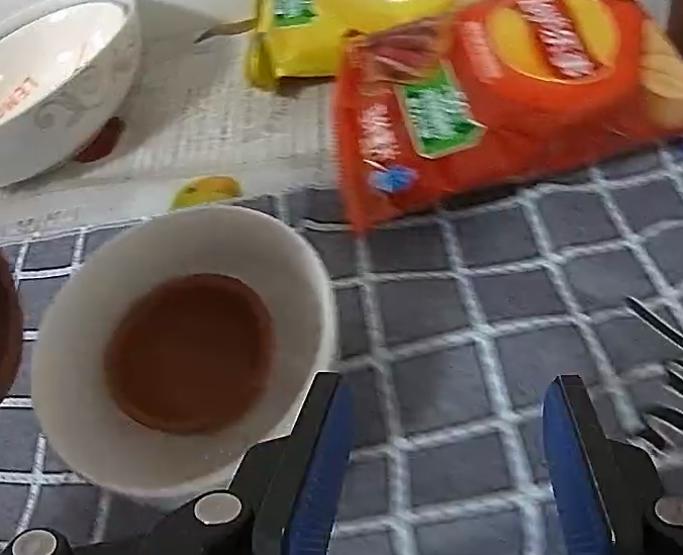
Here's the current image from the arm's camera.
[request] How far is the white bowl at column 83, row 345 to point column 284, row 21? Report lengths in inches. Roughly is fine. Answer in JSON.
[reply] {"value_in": 9}
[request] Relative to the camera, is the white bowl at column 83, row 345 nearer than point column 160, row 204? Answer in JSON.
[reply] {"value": true}
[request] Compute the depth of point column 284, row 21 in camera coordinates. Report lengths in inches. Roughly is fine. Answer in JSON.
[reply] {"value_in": 14}
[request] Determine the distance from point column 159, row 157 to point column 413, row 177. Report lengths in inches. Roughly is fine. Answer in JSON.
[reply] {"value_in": 7}
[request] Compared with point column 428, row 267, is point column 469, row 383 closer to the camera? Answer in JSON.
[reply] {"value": true}
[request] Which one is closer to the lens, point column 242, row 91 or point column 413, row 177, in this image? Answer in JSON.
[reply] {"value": "point column 413, row 177"}
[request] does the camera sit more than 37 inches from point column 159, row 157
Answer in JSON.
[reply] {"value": false}
